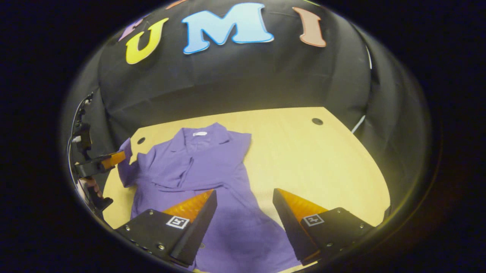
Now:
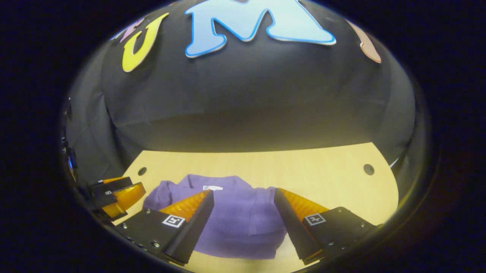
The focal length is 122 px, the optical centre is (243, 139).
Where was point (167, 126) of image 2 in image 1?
[164, 101]
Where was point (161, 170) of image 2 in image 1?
[158, 136]
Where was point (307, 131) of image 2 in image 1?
[263, 97]
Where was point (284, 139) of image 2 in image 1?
[247, 103]
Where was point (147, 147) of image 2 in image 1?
[143, 124]
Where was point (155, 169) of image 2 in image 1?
[152, 137]
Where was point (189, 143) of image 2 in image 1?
[180, 113]
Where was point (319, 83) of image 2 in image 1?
[267, 65]
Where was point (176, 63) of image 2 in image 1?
[175, 56]
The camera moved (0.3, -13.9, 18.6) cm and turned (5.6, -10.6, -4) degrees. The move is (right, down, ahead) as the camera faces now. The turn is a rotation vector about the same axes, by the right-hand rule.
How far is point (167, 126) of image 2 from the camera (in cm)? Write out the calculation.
Match in image 1: (164, 101)
Lens distortion: too large to triangulate
Estimated depth ≈ 41.2 cm
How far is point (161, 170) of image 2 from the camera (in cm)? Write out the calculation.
Match in image 1: (158, 136)
Lens distortion: too large to triangulate
Estimated depth ≈ 38.3 cm
